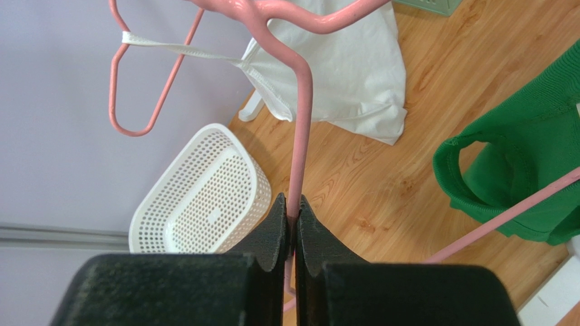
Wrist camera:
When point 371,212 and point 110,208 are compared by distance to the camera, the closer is point 371,212.
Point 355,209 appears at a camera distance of 0.491 m.
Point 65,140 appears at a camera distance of 0.513 m.
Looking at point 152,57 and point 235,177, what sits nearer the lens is point 152,57.
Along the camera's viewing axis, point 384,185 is 0.476 m out.
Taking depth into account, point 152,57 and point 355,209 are 0.455 m apart.
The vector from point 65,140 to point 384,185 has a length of 0.555 m.
